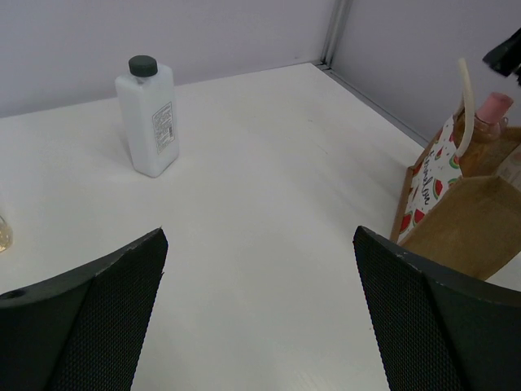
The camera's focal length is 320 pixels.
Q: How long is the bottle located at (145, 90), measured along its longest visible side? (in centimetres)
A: About 18.2 centimetres.
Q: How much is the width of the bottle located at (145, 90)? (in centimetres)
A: About 7.7 centimetres.
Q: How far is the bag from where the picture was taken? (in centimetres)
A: About 41.3 centimetres.
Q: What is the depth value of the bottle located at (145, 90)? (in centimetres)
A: About 41.6 centimetres.
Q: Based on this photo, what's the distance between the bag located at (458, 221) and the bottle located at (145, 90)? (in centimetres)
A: About 44.6 centimetres.
